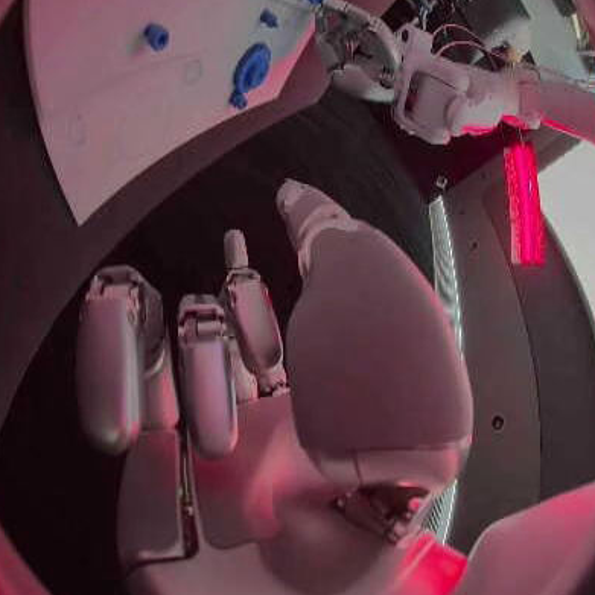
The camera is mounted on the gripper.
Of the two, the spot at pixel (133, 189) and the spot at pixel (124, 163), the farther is the spot at pixel (133, 189).
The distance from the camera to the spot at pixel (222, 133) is 31.3 centimeters.
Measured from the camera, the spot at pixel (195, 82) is 15.1 centimeters away.
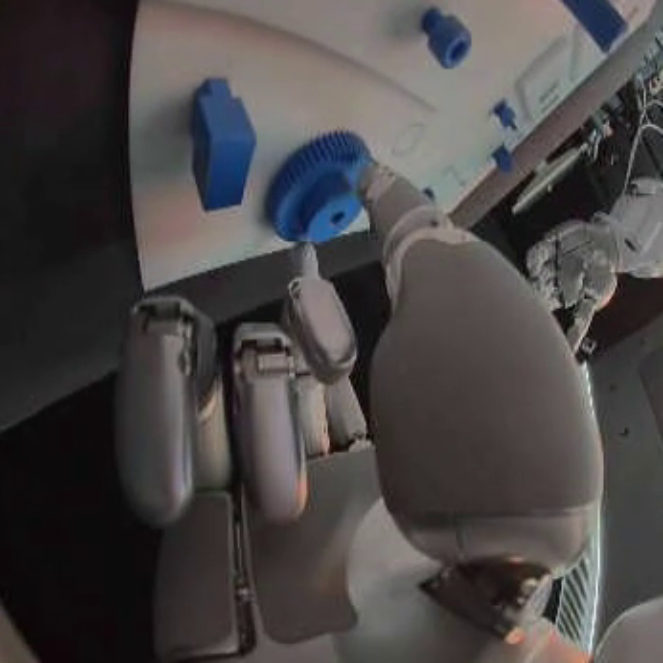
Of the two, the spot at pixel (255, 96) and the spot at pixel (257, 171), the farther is the spot at pixel (257, 171).
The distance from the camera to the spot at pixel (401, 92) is 10.2 centimeters.
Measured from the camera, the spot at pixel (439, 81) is 10.3 centimeters away.
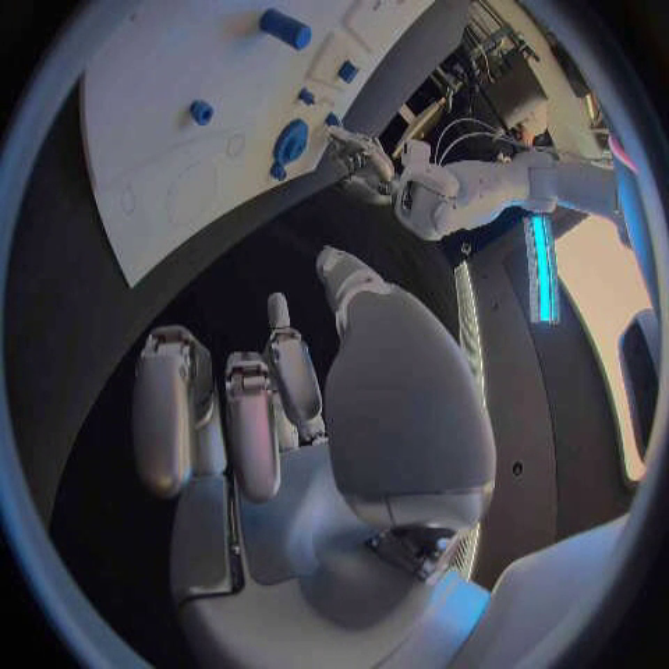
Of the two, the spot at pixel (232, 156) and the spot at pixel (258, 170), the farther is the spot at pixel (258, 170).
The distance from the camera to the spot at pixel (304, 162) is 31.3 centimeters.
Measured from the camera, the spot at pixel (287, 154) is 22.1 centimeters away.
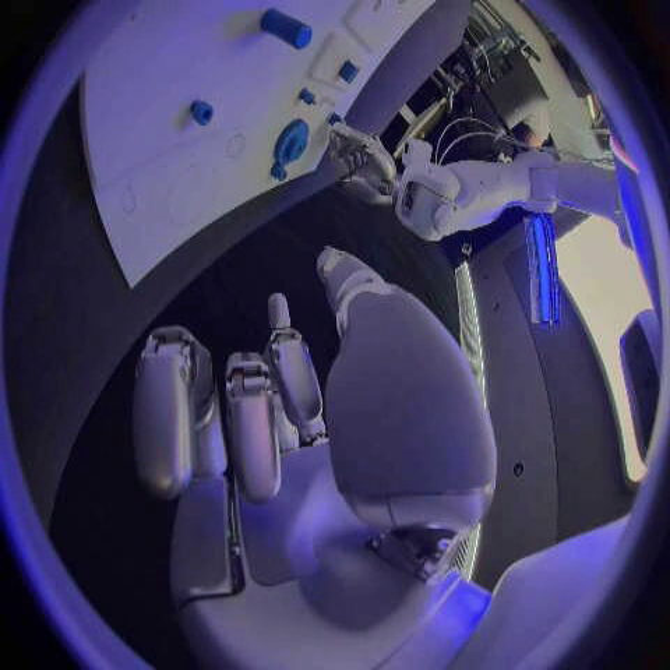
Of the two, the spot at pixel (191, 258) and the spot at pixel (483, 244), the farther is the spot at pixel (483, 244).
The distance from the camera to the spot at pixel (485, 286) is 182.4 centimeters.
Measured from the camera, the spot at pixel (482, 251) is 211.0 centimeters away.
